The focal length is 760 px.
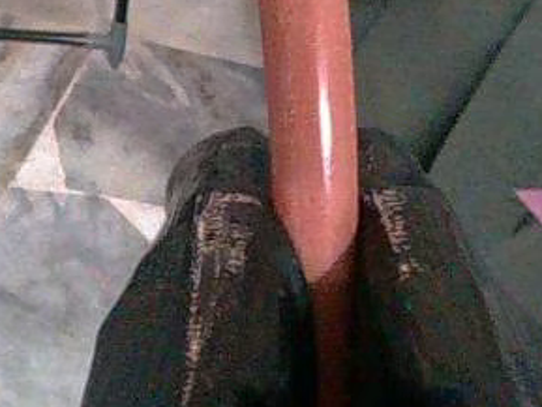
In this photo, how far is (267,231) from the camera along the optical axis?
69 mm

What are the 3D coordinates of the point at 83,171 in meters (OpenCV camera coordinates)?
(-0.255, -0.044, 1.019)

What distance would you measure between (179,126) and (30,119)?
214 mm

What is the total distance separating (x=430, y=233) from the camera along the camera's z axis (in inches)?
2.75

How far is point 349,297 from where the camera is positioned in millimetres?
73

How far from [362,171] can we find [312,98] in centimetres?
1.1

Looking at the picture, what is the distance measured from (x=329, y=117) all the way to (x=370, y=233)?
0.012 m

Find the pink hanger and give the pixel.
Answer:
[289, 12]

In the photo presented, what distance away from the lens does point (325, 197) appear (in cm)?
7.1

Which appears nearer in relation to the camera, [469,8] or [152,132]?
[469,8]

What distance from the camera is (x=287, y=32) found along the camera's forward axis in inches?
2.84

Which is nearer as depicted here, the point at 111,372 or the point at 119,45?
the point at 111,372

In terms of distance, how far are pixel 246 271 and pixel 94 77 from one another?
1107 mm

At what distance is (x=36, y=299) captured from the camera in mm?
898

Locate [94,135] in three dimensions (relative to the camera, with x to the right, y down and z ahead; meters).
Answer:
(-0.250, -0.096, 1.060)

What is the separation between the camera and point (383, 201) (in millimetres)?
74

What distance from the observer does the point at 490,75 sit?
82.0cm

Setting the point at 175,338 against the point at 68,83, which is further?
the point at 68,83
